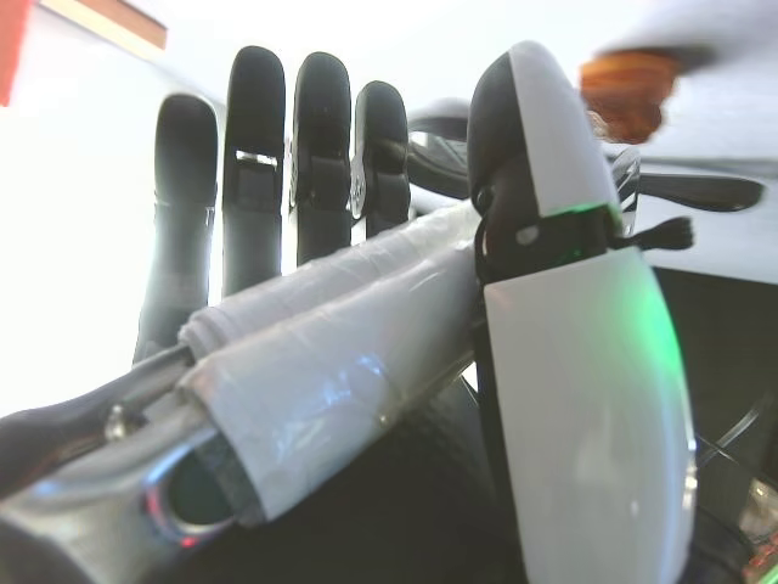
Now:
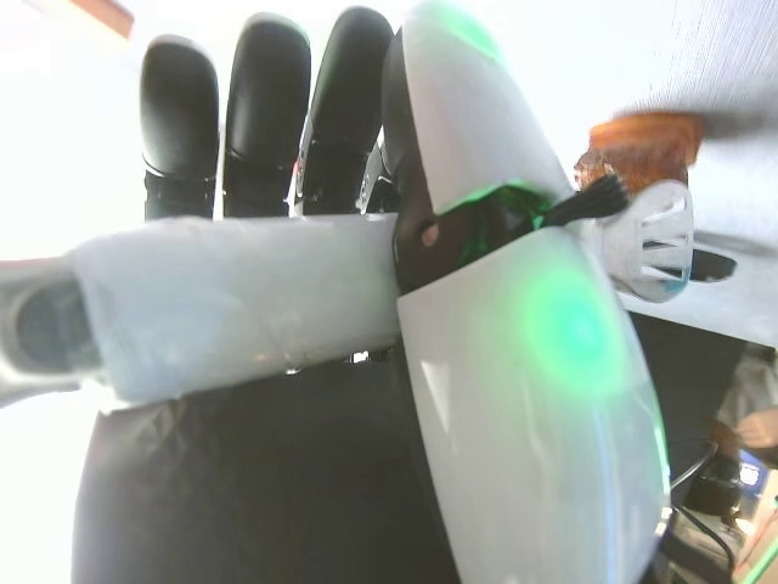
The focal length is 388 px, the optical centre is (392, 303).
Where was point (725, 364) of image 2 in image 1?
out of view
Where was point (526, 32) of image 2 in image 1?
out of view
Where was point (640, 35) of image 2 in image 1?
out of view
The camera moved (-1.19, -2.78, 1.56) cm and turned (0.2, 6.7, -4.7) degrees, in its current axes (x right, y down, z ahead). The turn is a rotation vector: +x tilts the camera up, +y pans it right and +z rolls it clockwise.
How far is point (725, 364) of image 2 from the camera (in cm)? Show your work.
Same point in image 1: out of view, so can't triangulate
Depth by eye: about 90.3 cm
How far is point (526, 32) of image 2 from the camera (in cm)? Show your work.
Same point in image 1: out of view, so can't triangulate
Depth by eye: about 13.5 cm
